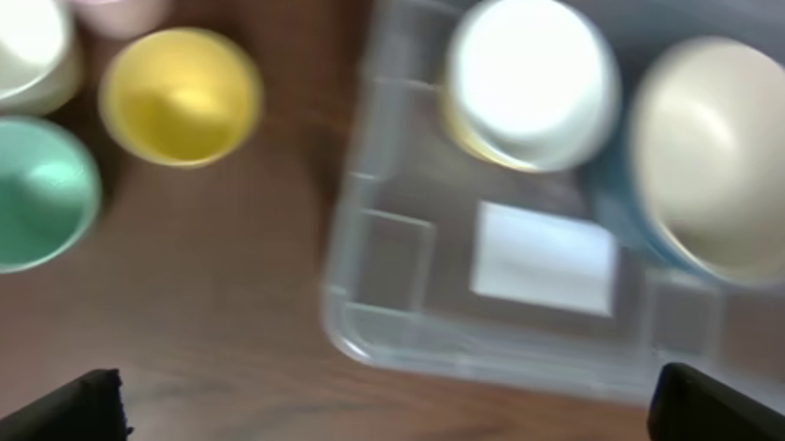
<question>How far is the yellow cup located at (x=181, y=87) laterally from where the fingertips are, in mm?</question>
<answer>129 millimetres left</answer>
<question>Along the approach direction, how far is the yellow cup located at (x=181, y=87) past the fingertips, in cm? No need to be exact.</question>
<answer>29 centimetres</answer>
